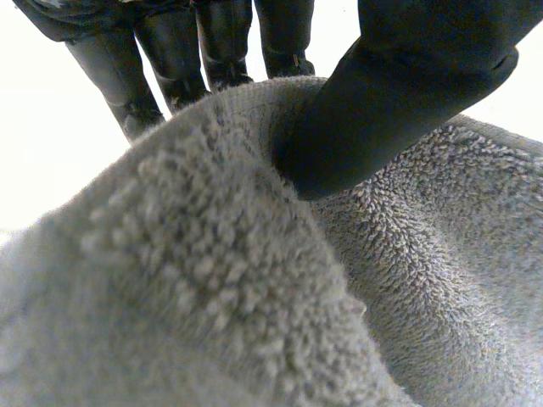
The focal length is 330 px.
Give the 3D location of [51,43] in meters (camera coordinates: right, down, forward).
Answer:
(-0.404, -0.298, 0.603)

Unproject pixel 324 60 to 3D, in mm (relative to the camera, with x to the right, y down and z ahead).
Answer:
(119, -333, 757)

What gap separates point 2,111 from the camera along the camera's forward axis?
57.9cm

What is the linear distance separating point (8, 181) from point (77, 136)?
0.138 metres

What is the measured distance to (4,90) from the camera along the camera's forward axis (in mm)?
580

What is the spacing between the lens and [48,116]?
0.599m

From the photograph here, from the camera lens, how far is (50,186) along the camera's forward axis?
1.963 ft

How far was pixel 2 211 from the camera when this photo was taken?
0.578 meters

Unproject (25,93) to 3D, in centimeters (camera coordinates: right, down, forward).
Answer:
(-44.1, -20.1, 58.9)

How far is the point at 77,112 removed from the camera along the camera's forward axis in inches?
24.12

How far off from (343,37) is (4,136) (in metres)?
0.716

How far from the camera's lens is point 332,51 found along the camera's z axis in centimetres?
76.3

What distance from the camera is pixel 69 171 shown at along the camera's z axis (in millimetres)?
608

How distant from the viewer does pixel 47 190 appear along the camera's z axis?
0.597 m
